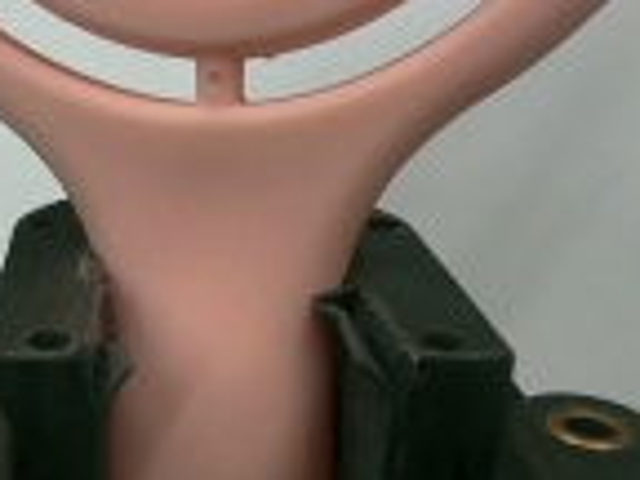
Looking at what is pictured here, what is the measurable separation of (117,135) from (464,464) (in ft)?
0.134

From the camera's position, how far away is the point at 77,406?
0.074 metres

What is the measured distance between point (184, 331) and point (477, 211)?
0.425 ft

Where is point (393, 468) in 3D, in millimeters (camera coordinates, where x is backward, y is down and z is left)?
(-79, 19, -6)

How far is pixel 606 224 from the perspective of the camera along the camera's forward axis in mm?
203

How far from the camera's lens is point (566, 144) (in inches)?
8.72

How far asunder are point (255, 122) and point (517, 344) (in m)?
0.108

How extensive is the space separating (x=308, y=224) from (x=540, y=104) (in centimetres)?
15.4

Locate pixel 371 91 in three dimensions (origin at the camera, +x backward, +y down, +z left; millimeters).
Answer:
(-89, -13, -4)

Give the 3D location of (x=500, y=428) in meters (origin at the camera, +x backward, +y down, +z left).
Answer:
(-0.079, 0.015, -0.014)

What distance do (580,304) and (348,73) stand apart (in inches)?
3.93

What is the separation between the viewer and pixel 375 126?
9.0cm

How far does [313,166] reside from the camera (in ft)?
0.294

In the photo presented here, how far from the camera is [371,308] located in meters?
0.088

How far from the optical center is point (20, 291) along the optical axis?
8.3 centimetres

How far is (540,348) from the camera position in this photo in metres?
0.183

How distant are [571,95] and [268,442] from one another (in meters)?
0.161

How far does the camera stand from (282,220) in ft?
0.294
